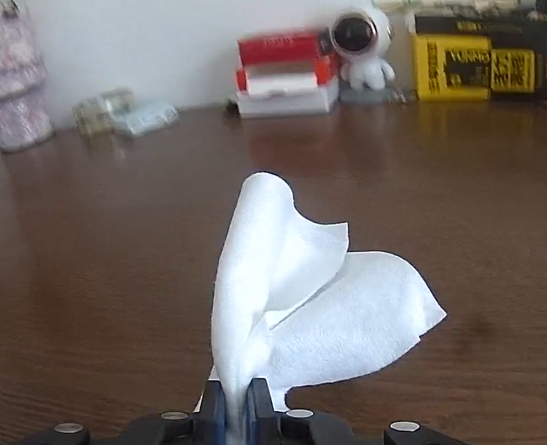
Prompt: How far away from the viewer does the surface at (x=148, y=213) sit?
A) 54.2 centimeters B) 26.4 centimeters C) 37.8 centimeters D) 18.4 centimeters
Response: C

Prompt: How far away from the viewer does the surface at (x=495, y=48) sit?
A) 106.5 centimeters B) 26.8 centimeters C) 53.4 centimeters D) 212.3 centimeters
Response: C

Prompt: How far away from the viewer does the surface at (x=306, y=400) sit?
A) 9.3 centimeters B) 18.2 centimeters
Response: B

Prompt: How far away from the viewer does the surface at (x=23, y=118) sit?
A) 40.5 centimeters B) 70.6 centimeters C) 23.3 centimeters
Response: B

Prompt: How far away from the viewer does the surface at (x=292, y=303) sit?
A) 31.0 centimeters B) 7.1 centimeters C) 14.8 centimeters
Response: C

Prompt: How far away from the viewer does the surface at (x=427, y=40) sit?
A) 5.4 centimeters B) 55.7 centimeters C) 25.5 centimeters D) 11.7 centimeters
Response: B

